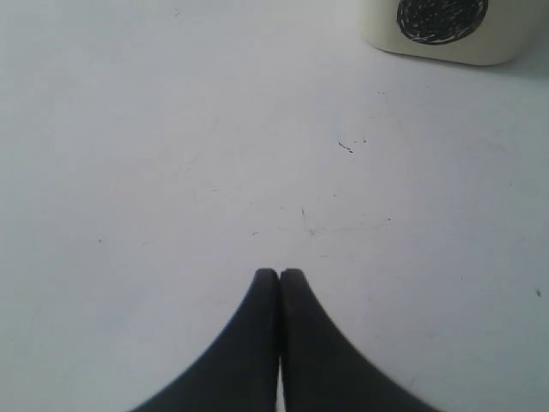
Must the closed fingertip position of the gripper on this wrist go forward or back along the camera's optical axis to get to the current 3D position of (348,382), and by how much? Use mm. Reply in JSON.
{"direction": "back", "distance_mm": 53}

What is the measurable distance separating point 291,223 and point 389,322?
0.08m

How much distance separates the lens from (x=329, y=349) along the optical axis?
77mm

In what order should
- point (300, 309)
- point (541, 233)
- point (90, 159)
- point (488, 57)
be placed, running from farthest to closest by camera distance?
point (488, 57) > point (90, 159) > point (541, 233) > point (300, 309)

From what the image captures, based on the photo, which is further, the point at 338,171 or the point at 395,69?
the point at 395,69

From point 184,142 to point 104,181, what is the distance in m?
0.06

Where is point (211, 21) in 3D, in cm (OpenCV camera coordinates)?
(-6.4, -17.4, 44.4)

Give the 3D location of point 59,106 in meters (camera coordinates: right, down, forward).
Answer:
(-0.171, -0.065, 0.342)

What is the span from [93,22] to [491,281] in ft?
1.40

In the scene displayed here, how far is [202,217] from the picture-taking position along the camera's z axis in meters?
0.27

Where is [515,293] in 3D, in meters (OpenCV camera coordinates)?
(0.133, 0.059, 0.234)

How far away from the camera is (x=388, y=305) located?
0.23 metres

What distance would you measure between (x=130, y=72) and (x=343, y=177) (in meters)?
0.22

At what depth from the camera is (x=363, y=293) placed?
23.2 centimetres

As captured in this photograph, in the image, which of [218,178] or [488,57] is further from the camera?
[488,57]

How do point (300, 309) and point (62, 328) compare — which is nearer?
point (300, 309)

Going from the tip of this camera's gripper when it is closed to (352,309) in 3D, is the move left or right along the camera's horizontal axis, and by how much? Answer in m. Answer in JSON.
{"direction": "right", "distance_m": 0.040}

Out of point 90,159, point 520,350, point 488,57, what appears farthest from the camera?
point 488,57

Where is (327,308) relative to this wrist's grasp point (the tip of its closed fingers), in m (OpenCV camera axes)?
(0.027, 0.033, 0.106)

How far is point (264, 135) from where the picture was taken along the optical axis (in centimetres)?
32.1

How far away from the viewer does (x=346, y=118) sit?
1.101 ft

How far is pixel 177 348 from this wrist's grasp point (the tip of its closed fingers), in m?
0.11

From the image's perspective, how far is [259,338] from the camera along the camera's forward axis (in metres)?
0.08

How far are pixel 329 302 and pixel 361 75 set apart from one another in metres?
0.23

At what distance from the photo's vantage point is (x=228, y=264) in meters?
0.24

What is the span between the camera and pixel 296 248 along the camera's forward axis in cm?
25.1

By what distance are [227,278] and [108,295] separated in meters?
0.06
